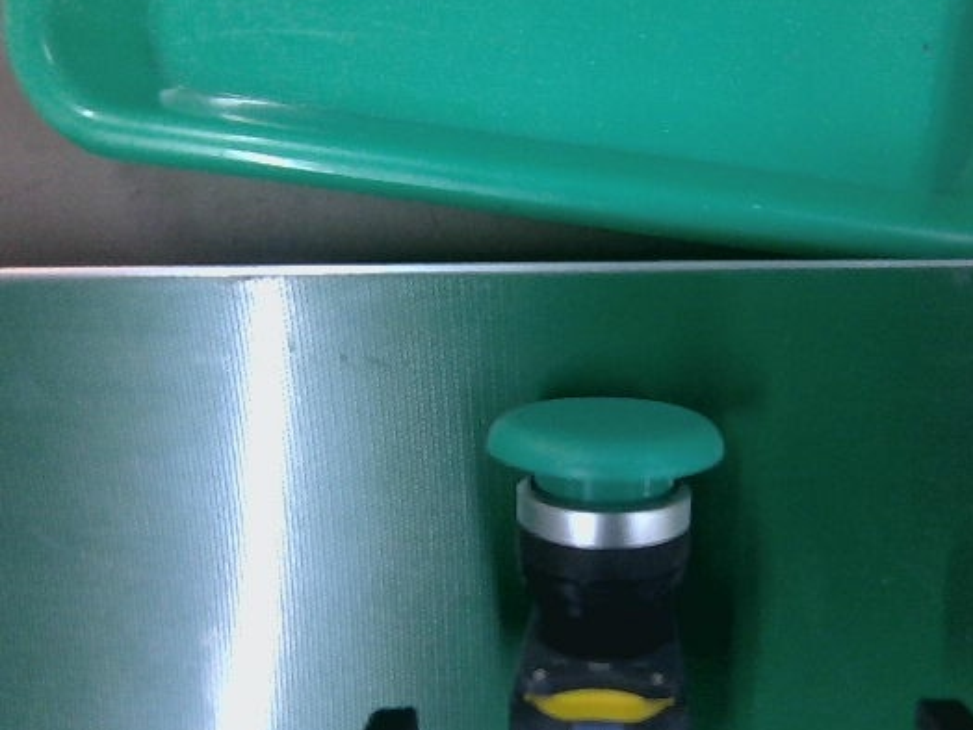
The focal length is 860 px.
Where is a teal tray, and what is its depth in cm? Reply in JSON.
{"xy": [799, 110], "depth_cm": 21.7}
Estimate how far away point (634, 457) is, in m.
0.14
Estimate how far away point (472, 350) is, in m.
0.16
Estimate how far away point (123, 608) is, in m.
0.17
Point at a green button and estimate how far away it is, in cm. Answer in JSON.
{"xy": [591, 452], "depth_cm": 14.4}
